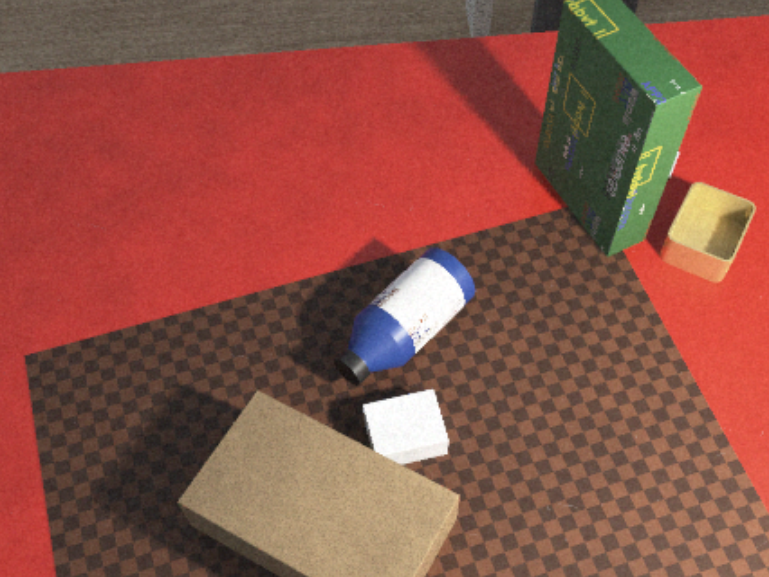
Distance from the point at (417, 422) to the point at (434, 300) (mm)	108 millimetres
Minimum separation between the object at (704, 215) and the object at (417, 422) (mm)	268 millimetres
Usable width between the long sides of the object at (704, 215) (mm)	58 millimetres
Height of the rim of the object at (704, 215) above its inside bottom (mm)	31 millimetres
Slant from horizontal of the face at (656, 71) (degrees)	0°
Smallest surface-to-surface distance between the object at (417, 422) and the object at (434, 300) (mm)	20 millimetres
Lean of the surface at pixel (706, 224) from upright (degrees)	90°
